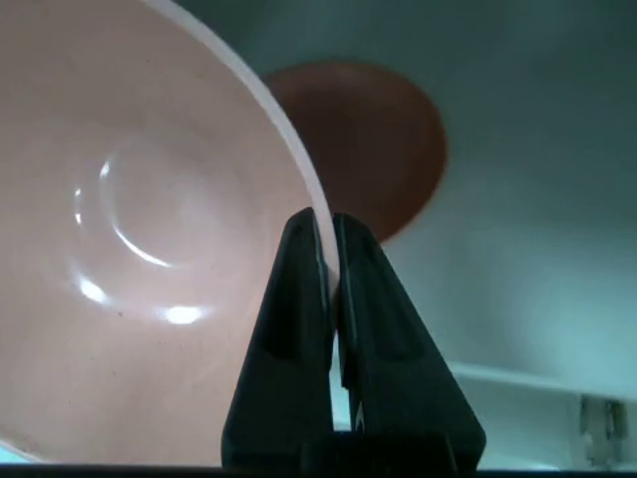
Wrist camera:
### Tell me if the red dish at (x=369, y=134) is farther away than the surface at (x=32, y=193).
Yes.

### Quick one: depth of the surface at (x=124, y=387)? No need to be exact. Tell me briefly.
15 cm.

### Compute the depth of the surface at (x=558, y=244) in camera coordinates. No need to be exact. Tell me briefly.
Looks like 24 cm.

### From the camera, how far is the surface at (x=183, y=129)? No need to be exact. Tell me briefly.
Maybe 14 cm.

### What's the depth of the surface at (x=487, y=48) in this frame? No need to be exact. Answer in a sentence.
I'd say 33 cm.

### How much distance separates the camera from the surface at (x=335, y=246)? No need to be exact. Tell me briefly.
About 10 cm.

